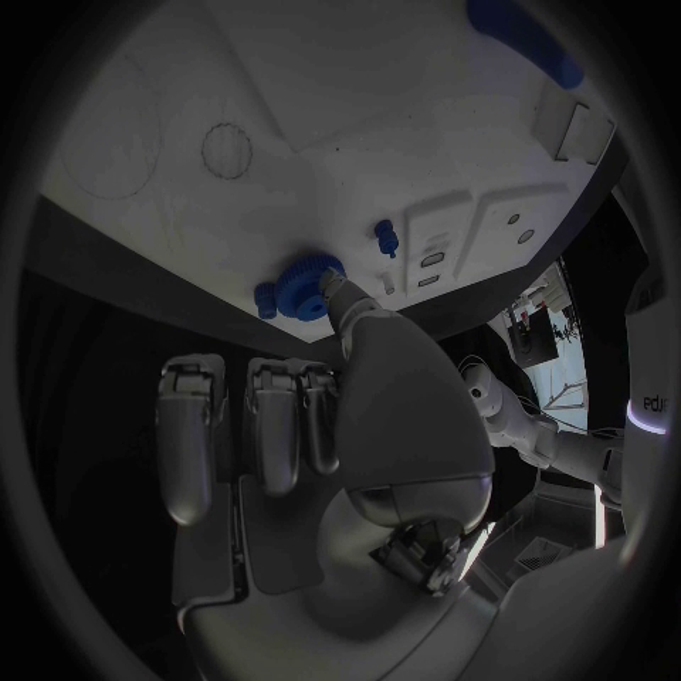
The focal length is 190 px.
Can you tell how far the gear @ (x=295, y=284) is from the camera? Approx. 0.139 m.
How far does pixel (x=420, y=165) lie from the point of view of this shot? Approx. 0.085 m.
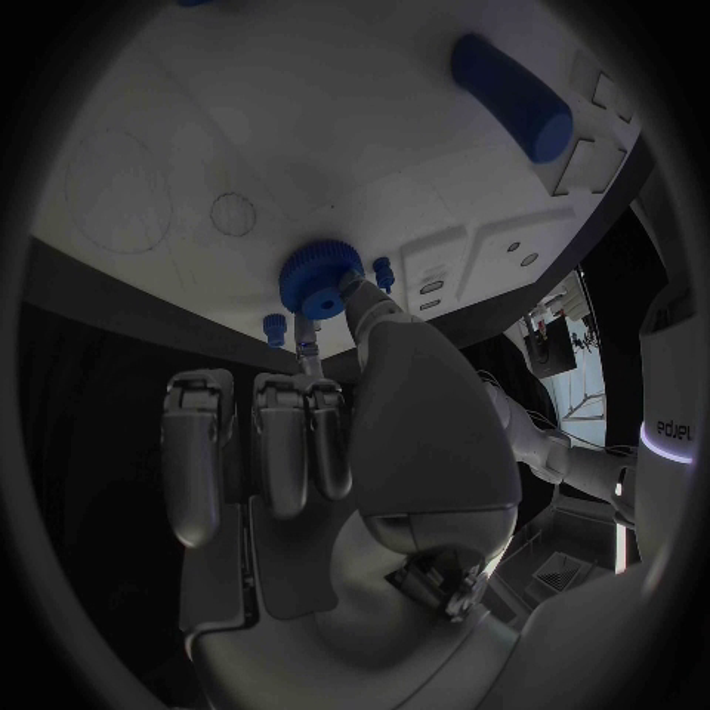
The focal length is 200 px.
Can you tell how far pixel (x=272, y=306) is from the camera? Approx. 0.161 m.
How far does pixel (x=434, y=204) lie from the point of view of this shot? Approx. 0.102 m.
